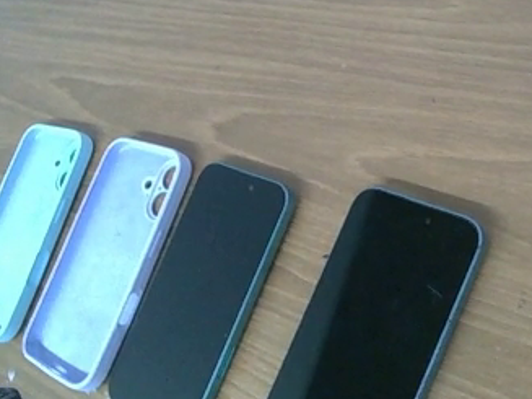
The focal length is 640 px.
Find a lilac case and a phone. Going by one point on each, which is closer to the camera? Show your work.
Lilac case: pixel (127, 212), depth ~ 40.1 cm
Phone: pixel (210, 274), depth ~ 34.4 cm
Depths: 34.4 < 40.1
Answer: phone
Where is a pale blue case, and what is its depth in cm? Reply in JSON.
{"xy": [4, 269], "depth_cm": 44.3}
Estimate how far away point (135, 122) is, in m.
0.432
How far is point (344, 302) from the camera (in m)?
0.299
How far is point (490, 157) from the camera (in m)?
0.295
